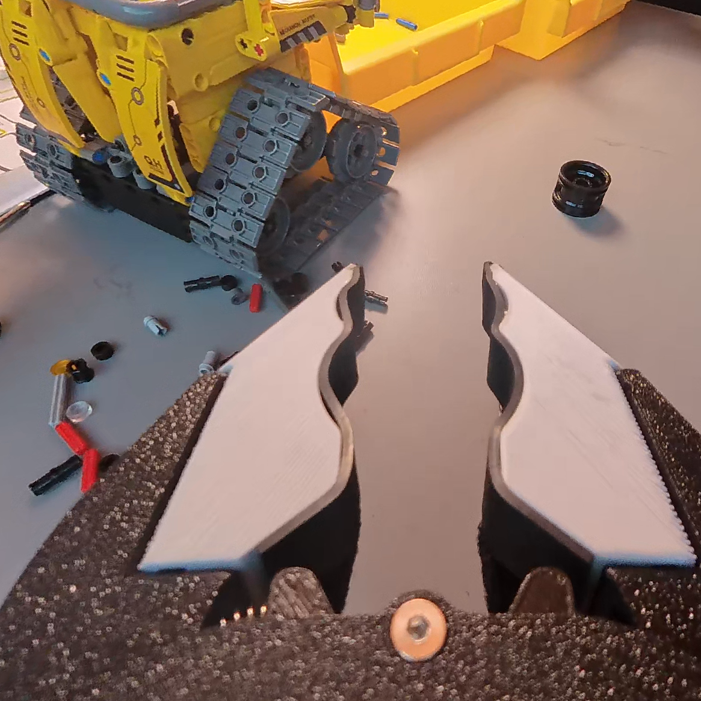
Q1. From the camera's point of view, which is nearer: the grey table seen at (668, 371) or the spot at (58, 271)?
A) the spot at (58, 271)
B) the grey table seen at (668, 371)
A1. B)

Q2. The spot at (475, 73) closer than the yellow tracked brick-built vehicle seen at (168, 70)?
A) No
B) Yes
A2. A)

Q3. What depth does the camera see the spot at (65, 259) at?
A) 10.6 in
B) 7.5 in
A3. A)

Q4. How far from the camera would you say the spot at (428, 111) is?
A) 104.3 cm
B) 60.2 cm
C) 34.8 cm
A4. C)

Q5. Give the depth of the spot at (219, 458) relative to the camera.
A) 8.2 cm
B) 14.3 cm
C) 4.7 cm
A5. A)

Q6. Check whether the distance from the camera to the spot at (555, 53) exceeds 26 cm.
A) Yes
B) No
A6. A)

